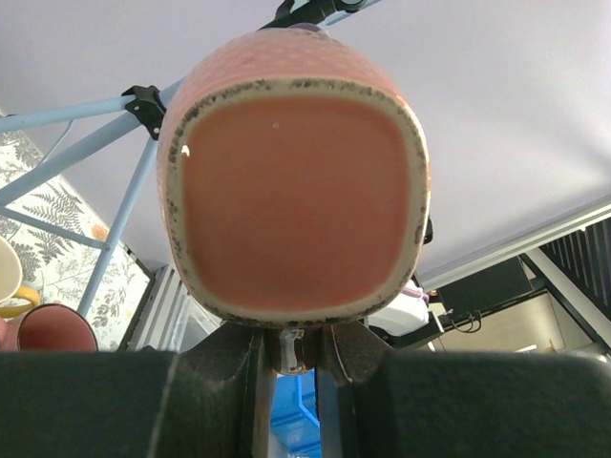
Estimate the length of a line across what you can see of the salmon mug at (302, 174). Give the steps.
Real span ≈ 5.2 cm
Edges: (159, 195), (428, 157)
Span in pixels = √((428 − 159)² + (195 − 157)²) = 272 px
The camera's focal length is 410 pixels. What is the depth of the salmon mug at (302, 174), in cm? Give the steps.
Depth = focal length × real span ÷ span in pixels = 410 × 5.2 ÷ 272 = 7.8 cm
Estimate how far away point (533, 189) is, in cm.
81.7
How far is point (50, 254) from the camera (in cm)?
57.6
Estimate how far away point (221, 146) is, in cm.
7.3
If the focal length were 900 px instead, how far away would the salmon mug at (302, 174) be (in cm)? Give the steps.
Depth = focal length × real span ÷ span in pixels = 900 × 5.2 ÷ 272 = 17.2 cm
